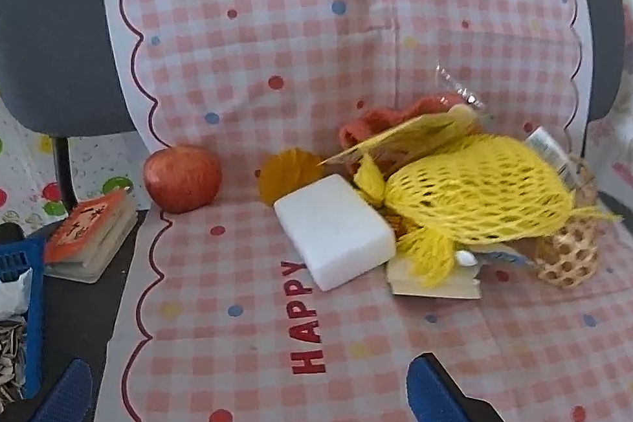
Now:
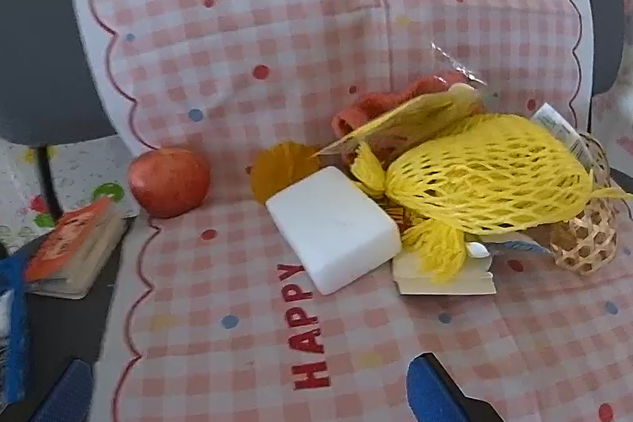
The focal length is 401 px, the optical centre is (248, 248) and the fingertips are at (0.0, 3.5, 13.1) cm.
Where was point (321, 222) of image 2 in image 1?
[323, 225]
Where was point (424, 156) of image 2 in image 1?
[421, 170]
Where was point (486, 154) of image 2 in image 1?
[479, 171]
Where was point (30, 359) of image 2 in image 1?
[43, 337]
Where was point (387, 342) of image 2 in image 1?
[378, 336]
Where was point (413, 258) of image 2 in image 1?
[406, 262]
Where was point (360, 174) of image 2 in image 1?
[362, 183]
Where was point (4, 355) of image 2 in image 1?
[20, 330]
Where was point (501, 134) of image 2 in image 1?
[494, 154]
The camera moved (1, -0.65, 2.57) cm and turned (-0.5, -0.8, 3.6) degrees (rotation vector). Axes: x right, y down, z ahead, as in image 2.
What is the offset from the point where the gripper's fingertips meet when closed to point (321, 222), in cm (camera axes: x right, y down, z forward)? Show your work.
Same point in image 1: (323, 225)
Lens distortion: small
Corrected for the turn = (323, 225) rotated by (0.5, 0.8, -3.6) degrees = (327, 217)
Disparity in x = 327 - 321 = 6 px, too small to triangulate
Depth by eye ≈ 29.2 cm
Right of the camera = (x - centre x) × depth / focal length = (321 - 248) × 29.2 / 401 = 5.3 cm
Down from the camera = (y - centre y) × depth / focal length = (222 - 248) × 29.2 / 401 = -1.9 cm
Offset = (right, down, depth) - fingertips = (5.3, -1.9, 29.2) - (0.0, 3.5, 13.1) = (5.3, -5.4, 16.1) cm
Between the fingers? no
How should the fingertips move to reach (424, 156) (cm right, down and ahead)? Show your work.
Same point in image 1: (421, 170)
Lens distortion: too large to triangulate
Depth by eye ≈ 27.1 cm
Right of the camera ≈ 13.1 cm
Down from the camera ≈ -6.9 cm
Offset = (right, down, depth) - fingertips = (13.1, -6.9, 27.1) - (0.0, 3.5, 13.1) = (13.1, -10.4, 14.0) cm
Between the fingers? no
